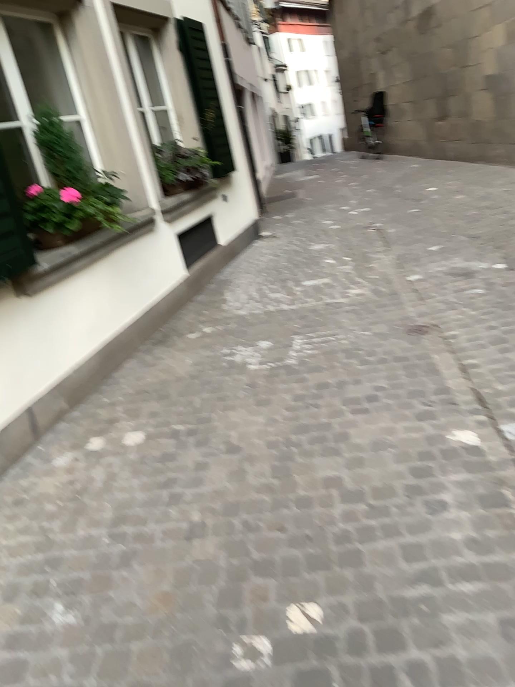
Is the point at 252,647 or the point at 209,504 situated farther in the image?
the point at 209,504

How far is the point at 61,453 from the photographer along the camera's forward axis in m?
2.91

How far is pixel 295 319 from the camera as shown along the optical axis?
4.22 meters

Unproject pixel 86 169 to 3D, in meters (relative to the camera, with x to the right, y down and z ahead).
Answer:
(-1.11, -1.11, 3.66)

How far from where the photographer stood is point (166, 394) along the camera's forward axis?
3357 millimetres

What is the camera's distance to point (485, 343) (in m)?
3.28

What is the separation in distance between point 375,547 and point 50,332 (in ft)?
7.31

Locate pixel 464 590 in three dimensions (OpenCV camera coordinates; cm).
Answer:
(62, 76, 173)

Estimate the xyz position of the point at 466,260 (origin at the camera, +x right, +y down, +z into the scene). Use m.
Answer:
(1.75, -0.68, 4.78)

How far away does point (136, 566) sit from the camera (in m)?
2.05

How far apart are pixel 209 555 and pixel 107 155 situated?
3377mm

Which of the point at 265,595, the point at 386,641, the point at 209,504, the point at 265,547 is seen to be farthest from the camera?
the point at 209,504

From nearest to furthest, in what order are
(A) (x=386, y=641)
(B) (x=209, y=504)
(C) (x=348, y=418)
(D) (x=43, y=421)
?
1. (A) (x=386, y=641)
2. (B) (x=209, y=504)
3. (C) (x=348, y=418)
4. (D) (x=43, y=421)

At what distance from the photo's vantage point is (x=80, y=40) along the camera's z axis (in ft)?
13.5

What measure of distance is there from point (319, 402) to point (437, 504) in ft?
3.18

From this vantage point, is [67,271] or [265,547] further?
[67,271]

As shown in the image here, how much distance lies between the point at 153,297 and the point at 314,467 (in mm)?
2497

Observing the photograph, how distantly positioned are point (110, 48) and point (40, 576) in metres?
3.67

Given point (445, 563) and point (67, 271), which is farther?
point (67, 271)

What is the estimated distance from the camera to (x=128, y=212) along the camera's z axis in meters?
4.45

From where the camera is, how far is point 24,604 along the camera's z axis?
1975 millimetres

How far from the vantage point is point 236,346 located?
3.89 m

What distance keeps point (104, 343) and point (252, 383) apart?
1.13 metres
